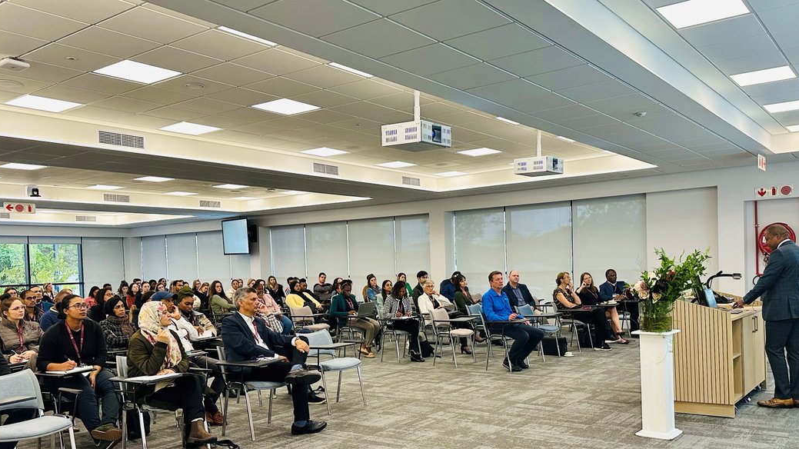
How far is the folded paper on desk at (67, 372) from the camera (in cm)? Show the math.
Edge pixels: (46, 373), (93, 368)
True size ≈ 38.1 cm
Size in pixels = √((93 - 46)² + (373 - 368)²) = 47 px
Focal length ≈ 660 px
Distance from the camera = focal length · true size / size in pixels = 660 · 38.1 / 47 = 535.0 cm
